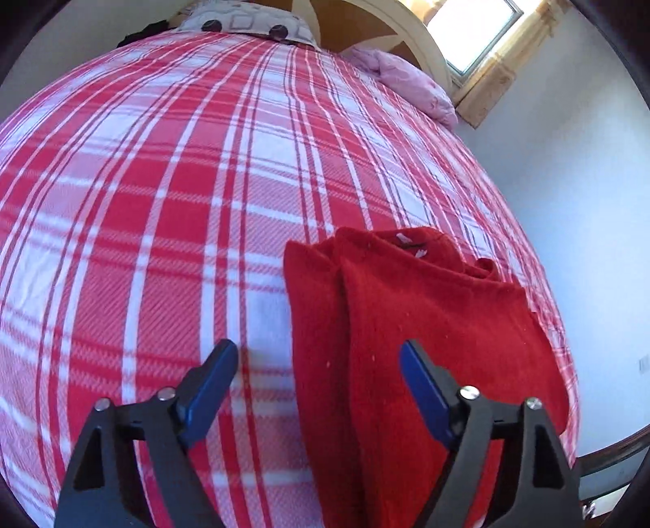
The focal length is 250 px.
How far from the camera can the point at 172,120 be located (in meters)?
0.177

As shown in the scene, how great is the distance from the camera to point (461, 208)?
0.366 metres

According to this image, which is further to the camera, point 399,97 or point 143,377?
point 399,97

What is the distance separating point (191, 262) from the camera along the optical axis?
0.129 metres

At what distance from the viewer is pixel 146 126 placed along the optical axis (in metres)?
0.161

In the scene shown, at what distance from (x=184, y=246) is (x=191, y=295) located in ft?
0.105

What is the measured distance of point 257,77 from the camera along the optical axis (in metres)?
0.332

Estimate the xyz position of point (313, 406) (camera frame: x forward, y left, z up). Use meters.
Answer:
(0.108, 0.002, -0.061)

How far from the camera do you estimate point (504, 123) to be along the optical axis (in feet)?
4.149

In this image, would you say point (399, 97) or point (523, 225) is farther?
point (523, 225)

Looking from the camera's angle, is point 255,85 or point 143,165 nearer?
point 143,165

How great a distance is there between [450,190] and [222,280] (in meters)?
0.427

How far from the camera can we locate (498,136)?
54.32 inches

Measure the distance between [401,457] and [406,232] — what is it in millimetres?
161

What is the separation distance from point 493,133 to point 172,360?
2.282 meters

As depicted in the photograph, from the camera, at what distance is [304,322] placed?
123 mm

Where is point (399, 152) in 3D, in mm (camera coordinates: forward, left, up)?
(363, -137, 210)

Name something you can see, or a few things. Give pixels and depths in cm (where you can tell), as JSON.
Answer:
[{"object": "pink pillow", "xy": [410, 81], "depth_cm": 78.3}, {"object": "red-and-white plaid bed cover", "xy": [162, 202], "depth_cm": 13.7}, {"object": "patterned pillow", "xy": [243, 20]}, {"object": "folded red knit garment", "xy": [427, 325], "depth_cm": 15.9}]
